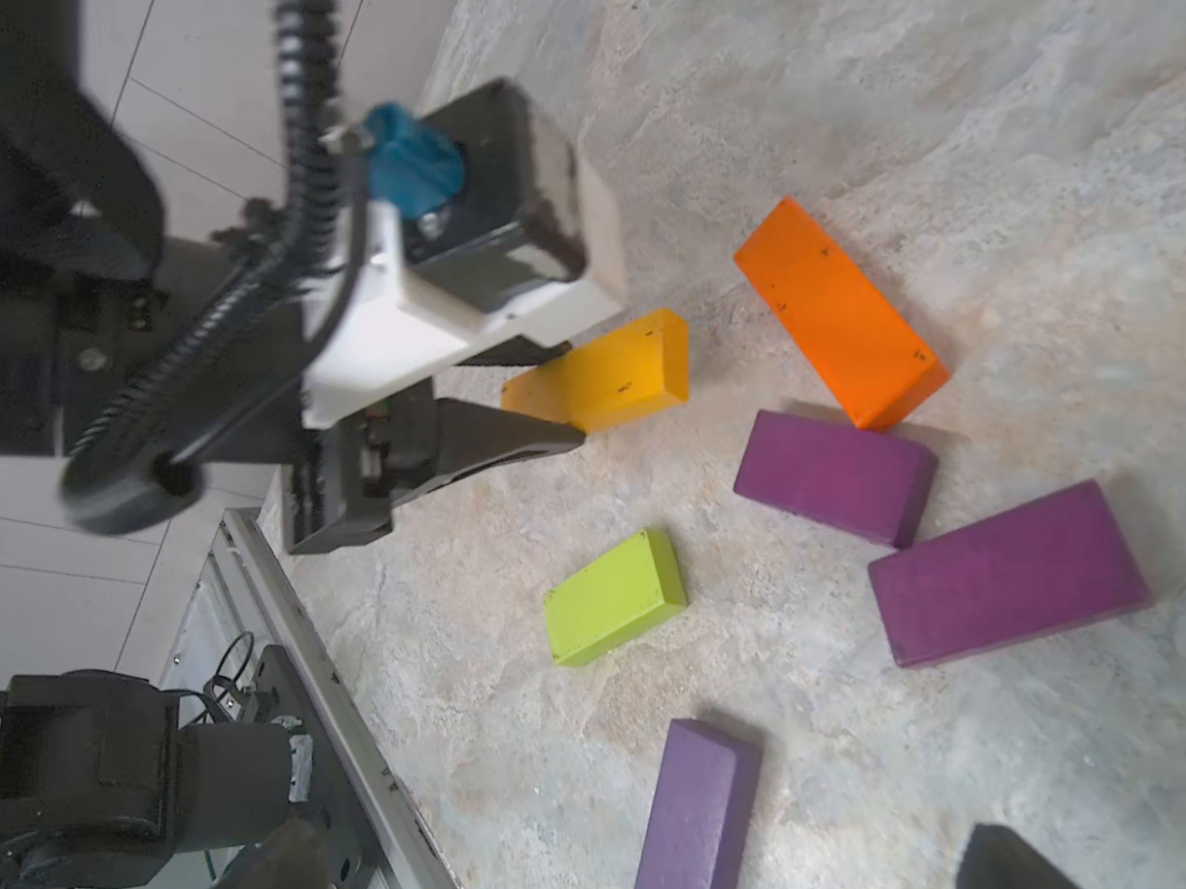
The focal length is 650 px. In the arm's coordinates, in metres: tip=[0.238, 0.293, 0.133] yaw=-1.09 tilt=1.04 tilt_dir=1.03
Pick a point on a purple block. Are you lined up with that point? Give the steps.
Purple block: at (1035, 571)
Going straight down, the gripper lands at: (937, 805)
Error right in the picture ≈ 0.038 m
Error up in the picture ≈ 0.053 m
Picture right, in the arm's axes = (cos(yaw), sin(yaw)) = (cos(-1.09), sin(-1.09)) = (0.462, -0.887)
Picture up, in the arm's axes = (-sin(yaw), cos(yaw)) = (0.887, 0.462)
Move = error right × picture right + error up × picture up = 0.038 × (0.462, -0.887) + 0.053 × (0.887, 0.462) = (0.065, -0.009) m
Target = tip + move = (0.238, 0.293) + (0.065, -0.009) = (0.303, 0.284) m
Length of the move = √(0.065² + (-0.009)²) = 0.066 m
Lined up (within 0.02 m)? 0.066 ≥ 0.02, so no
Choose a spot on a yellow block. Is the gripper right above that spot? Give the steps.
Yellow block: at (621, 376)
Going straight down, the gripper lands at: (937, 805)
Error right in the picture ≈ -0.078 m
Error up in the picture ≈ 0.133 m
Picture right, in the arm's axes = (cos(yaw), sin(yaw)) = (cos(-1.09), sin(-1.09)) = (0.462, -0.887)
Picture up, in the arm's axes = (-sin(yaw), cos(yaw)) = (0.887, 0.462)
Move = error right × picture right + error up × picture up = -0.078 × (0.462, -0.887) + 0.133 × (0.887, 0.462) = (0.082, 0.131) m
Target = tip + move = (0.238, 0.293) + (0.082, 0.131) = (0.320, 0.424) m
Length of the move = √(0.082² + 0.131²) = 0.155 m
Lined up (within 0.02 m)? 0.155 ≥ 0.02, so no
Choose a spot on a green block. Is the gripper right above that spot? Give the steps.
Green block: at (621, 595)
Going straight down, the gripper lands at: (937, 805)
Error right in the picture ≈ -0.105 m
Error up in the picture ≈ 0.065 m
Picture right, in the arm's axes = (cos(yaw), sin(yaw)) = (cos(-1.09), sin(-1.09)) = (0.462, -0.887)
Picture up, in the arm's axes = (-sin(yaw), cos(yaw)) = (0.887, 0.462)
Move = error right × picture right + error up × picture up = -0.105 × (0.462, -0.887) + 0.065 × (0.887, 0.462) = (0.009, 0.123) m
Target = tip + move = (0.238, 0.293) + (0.009, 0.123) = (0.247, 0.416) m
Length of the move = √(0.009² + 0.123²) = 0.123 m
Lined up (within 0.02 m)? 0.123 ≥ 0.02, so no
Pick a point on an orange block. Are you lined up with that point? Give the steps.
Orange block: at (880, 368)
Going straight down, the gripper lands at: (937, 805)
Error right in the picture ≈ 0.007 m, after correcting for the viewing angle (in raw pixels, the point is left of the landing spot)
Error up in the picture ≈ 0.117 m
Picture right, in the arm's axes = (cos(yaw), sin(yaw)) = (cos(-1.09), sin(-1.09)) = (0.462, -0.887)
Picture up, in the arm's axes = (-sin(yaw), cos(yaw)) = (0.887, 0.462)
Move = error right × picture right + error up × picture up = 0.007 × (0.462, -0.887) + 0.117 × (0.887, 0.462) = (0.107, 0.048) m
Target = tip + move = (0.238, 0.293) + (0.107, 0.048) = (0.345, 0.341) m
Length of the move = √(0.107² + 0.048²) = 0.117 m
Lined up (within 0.02 m)? 0.117 ≥ 0.02, so no
